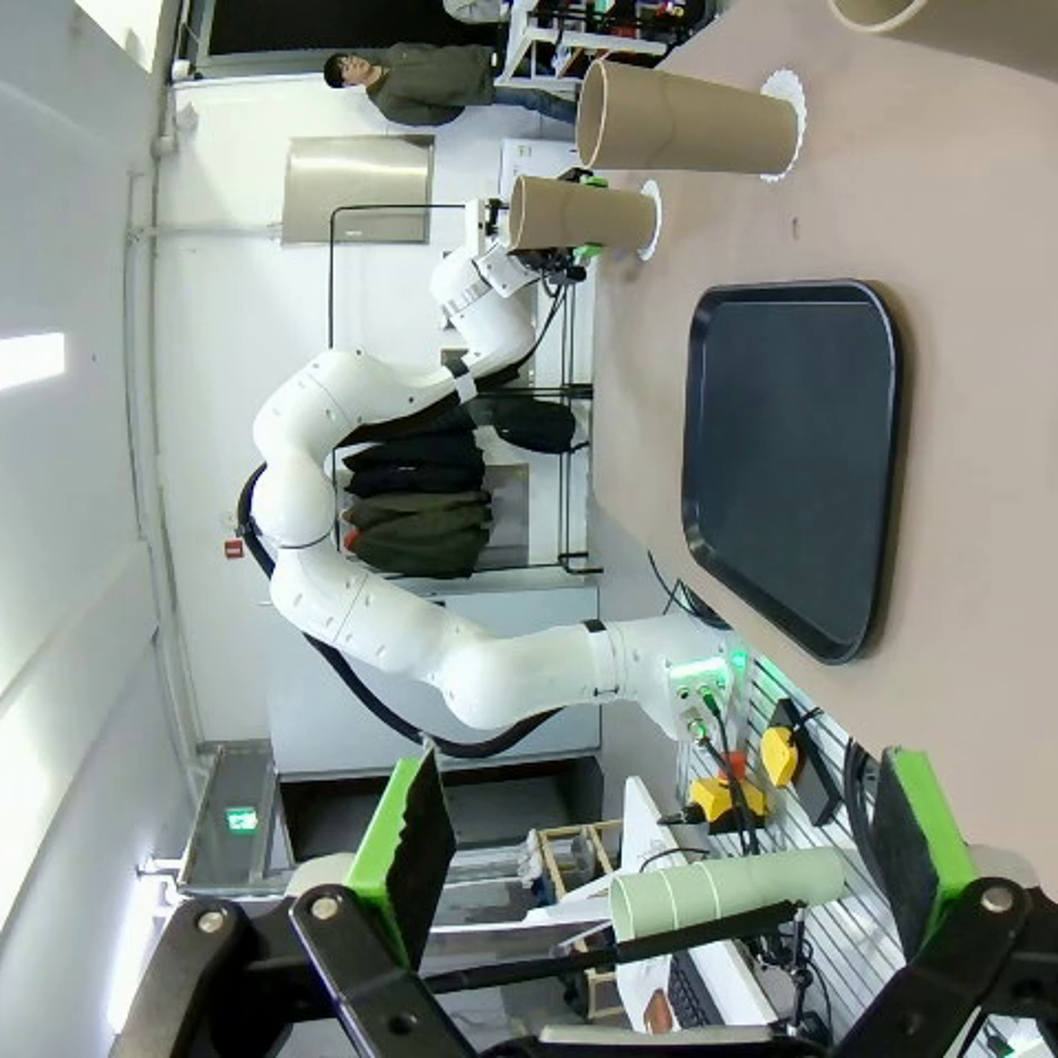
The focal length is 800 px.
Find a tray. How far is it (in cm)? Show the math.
Location: (796, 362)
Endpoints: (781, 629), (799, 283)
Size in the image = sqrt((799 - 781)**2 + (629 - 283)**2) = 346 px
True size ~ 26.5 cm
Distance = focal length * true size / size in the image = 800 * 26.5 / 346 = 61.3 cm
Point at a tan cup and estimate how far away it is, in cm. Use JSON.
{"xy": [644, 120], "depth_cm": 50.4}
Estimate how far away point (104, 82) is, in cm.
255.5
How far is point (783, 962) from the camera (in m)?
0.909
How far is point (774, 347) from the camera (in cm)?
61.7
